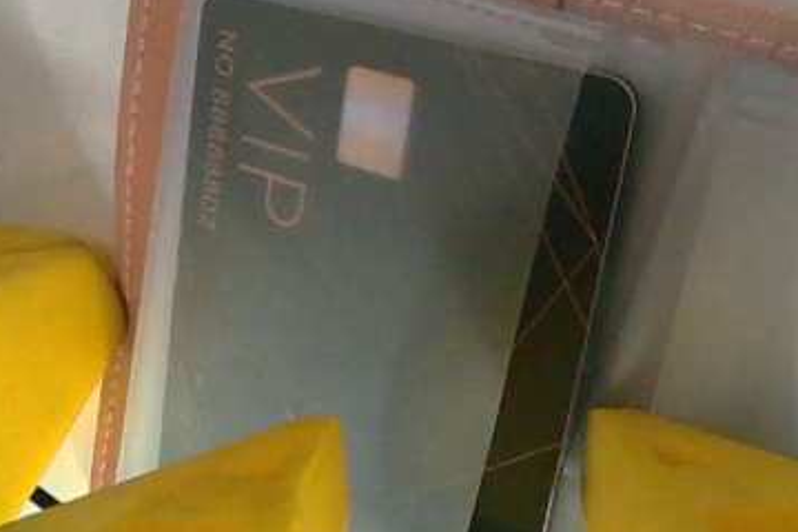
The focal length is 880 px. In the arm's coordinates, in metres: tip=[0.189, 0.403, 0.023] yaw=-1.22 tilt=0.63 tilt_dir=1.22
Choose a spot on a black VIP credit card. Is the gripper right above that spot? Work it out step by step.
Black VIP credit card: at (404, 196)
Going straight down, the gripper lands at: (472, 456)
Offset right in the picture ≈ -0.008 m
Offset up in the picture ≈ 0.028 m
Picture right, in the arm's axes = (cos(yaw), sin(yaw)) = (cos(-1.22), sin(-1.22)) = (0.344, -0.939)
Picture up, in the arm's axes = (-sin(yaw), cos(yaw)) = (0.939, 0.344)
Move = offset right × picture right + offset up × picture up = -0.008 × (0.344, -0.939) + 0.028 × (0.939, 0.344) = (0.024, 0.017) m
Target = tip + move = (0.189, 0.403) + (0.024, 0.017) = (0.213, 0.420) m
Distance to move = √(0.024² + 0.017²) = 0.029 m
Lined up (within 0.02 m)? 0.029 ≥ 0.02, so no
